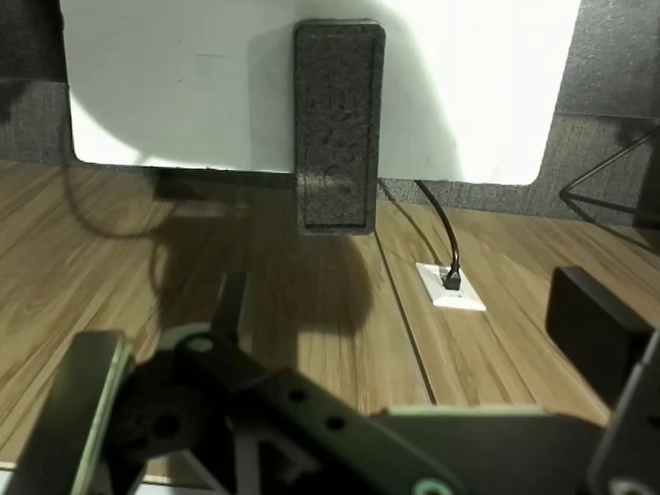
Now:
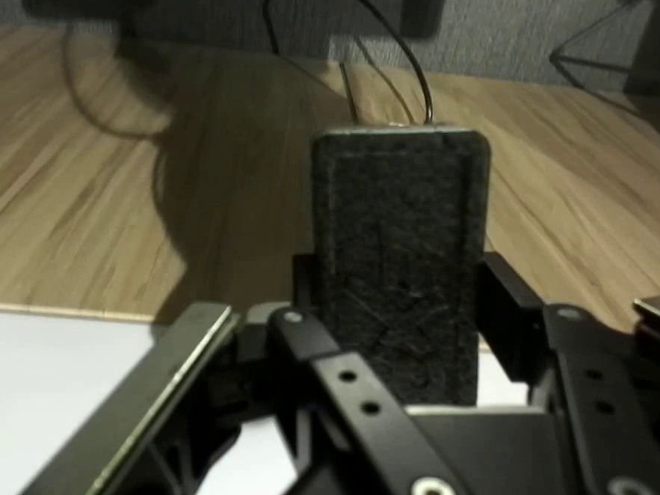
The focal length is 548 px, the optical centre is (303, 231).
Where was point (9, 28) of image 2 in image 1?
[58, 169]
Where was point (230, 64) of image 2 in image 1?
[261, 202]
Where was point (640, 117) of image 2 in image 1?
[652, 251]
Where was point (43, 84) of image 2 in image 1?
[91, 227]
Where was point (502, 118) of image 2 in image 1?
[521, 255]
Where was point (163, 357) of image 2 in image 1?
on the gripper
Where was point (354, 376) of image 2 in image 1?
on the gripper
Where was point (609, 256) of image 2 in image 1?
hidden
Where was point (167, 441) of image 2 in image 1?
on the gripper
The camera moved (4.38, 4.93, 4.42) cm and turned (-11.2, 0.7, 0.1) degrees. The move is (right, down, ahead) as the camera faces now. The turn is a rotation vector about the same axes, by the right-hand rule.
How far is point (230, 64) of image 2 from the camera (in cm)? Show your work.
Match in image 1: (261, 202)
Lens distortion: small
Corrected for the turn = (261, 202) rotated by (11.2, -0.7, -0.1) degrees = (253, 92)
Shift in y = 92 - 64 = 28 px
Pixels from centre = 92 - 231 = -139 px
Depth = (focal length · move down - pixels from centre · move ahead) / shift = (548 · 4.93 - (-139) · 4.42) / 28 = (2701.64 - (-614.38)) / 28 = 3316.02 / 28 = 118.4 cm
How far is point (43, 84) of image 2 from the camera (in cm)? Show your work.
Match in image 1: (91, 227)
Lens distortion: small
Corrected for the turn = (91, 227) rotated by (11.2, -0.7, -0.1) degrees = (79, 118)
Shift in x = 79 - 43 = 36 px
Pixels from centre = 79 - 303 = -224 px
Depth = (focal length · move right - pixels from centre · move ahead) / shift = (548 · 4.38 - (-224) · 4.42) / 36 = (2400.24 - (-990.08)) / 36 = 3390.32 / 36 = 94.2 cm
